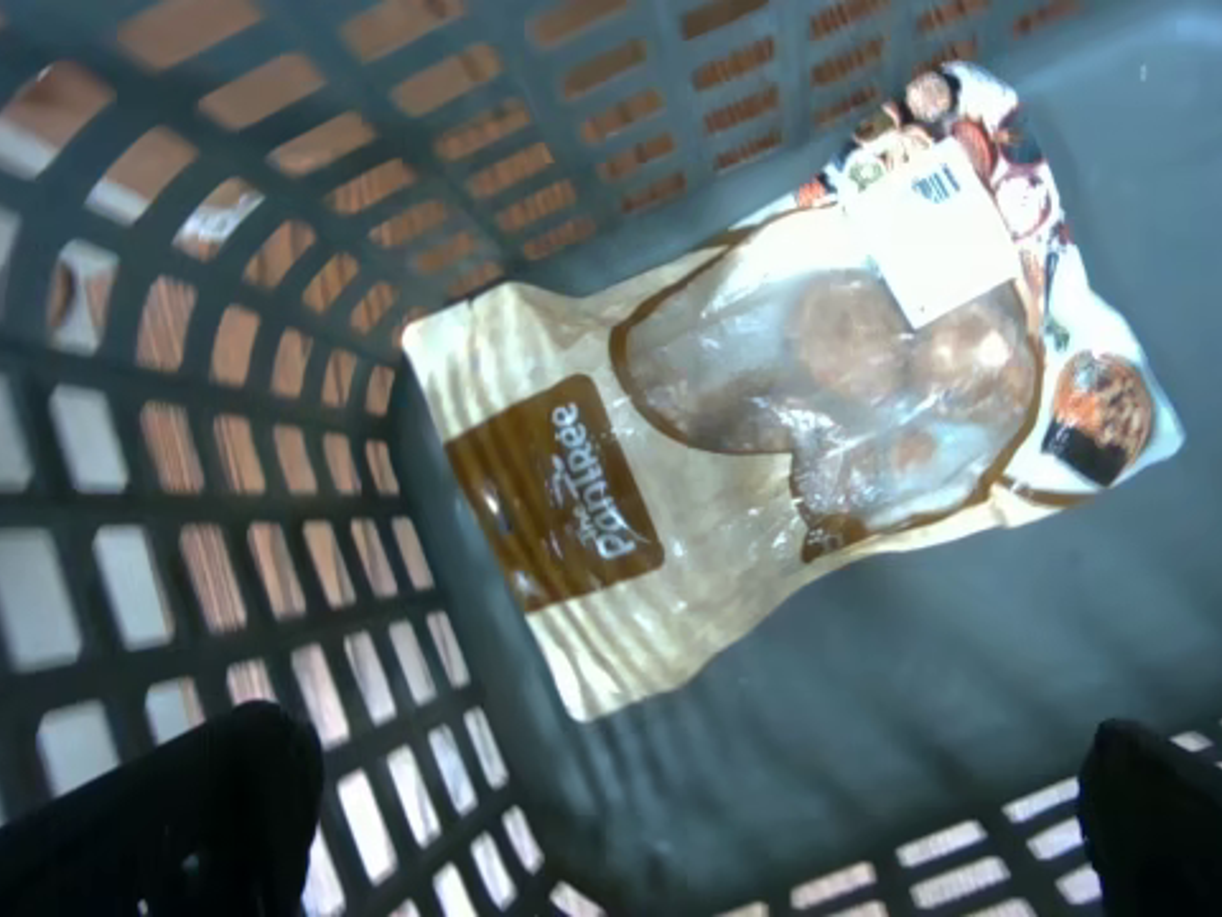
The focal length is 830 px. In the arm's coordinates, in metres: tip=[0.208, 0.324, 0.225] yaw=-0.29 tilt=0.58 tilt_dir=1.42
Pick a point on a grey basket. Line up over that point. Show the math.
Grey basket: at (182, 543)
Where the gripper would land: (737, 624)
Offset right in the image ≈ -0.126 m
Offset up in the image ≈ 0.025 m
Image right, in the arm's axes = (cos(yaw), sin(yaw)) = (cos(-0.29), sin(-0.29)) = (0.958, -0.286)
Image up, in the arm's axes = (-sin(yaw), cos(yaw)) = (0.286, 0.958)
Move = offset right · image right + offset up · image up = -0.126 · (0.958, -0.286) + 0.025 · (0.286, 0.958) = (-0.114, 0.060) m
Target = tip + move = (0.208, 0.324) + (-0.114, 0.060) = (0.094, 0.384) m
Length of the move = √((-0.114)² + 0.060²) = 0.129 m
Already lined up (within 0.02 m)? 0.129 ≥ 0.02, so no
